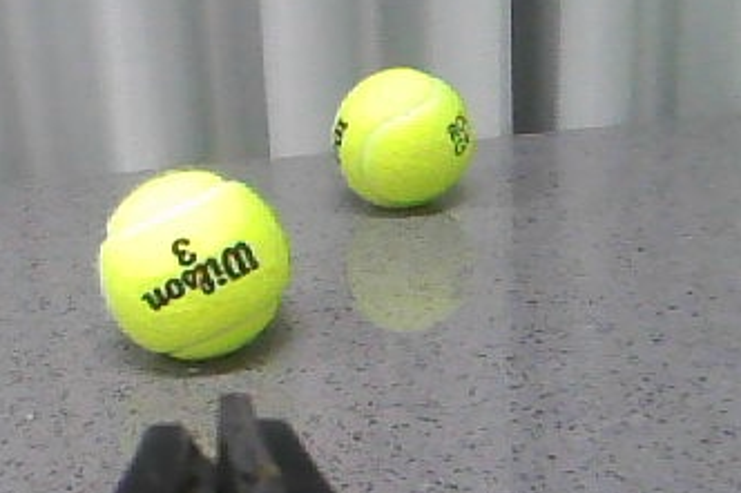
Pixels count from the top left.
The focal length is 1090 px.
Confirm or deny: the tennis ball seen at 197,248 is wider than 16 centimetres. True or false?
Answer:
False.
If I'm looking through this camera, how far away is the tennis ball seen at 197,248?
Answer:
36.7 centimetres.
